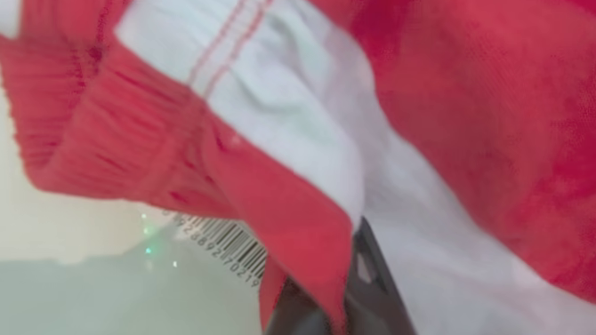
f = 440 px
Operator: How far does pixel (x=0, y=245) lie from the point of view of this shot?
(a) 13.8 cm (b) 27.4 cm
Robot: (a)
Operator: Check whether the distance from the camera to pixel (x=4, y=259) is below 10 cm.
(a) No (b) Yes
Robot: (a)
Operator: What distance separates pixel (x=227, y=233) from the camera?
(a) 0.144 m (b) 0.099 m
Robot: (a)
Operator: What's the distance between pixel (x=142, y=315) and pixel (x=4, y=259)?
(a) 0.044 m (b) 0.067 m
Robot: (a)
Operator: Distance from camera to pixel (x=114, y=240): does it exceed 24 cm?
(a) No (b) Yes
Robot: (a)
